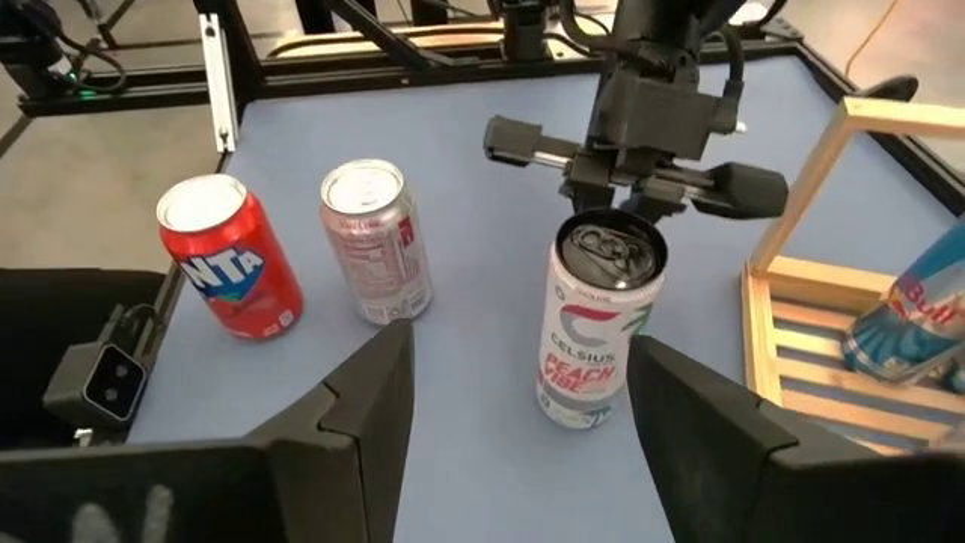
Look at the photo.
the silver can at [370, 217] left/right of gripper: left
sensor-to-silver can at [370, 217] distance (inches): 12.4
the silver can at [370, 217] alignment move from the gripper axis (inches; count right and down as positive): (-3.5, 0.8)
